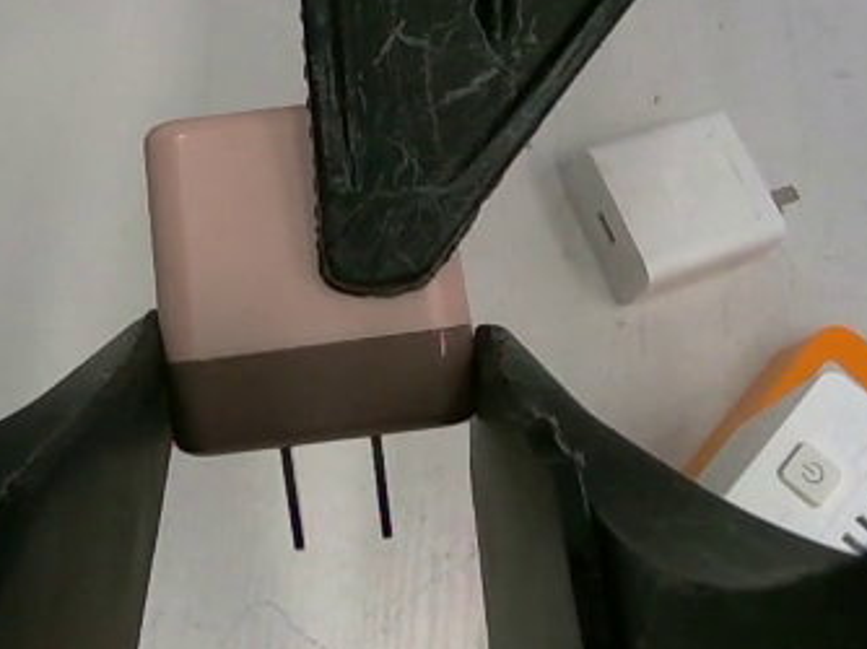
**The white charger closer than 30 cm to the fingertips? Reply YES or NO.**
YES

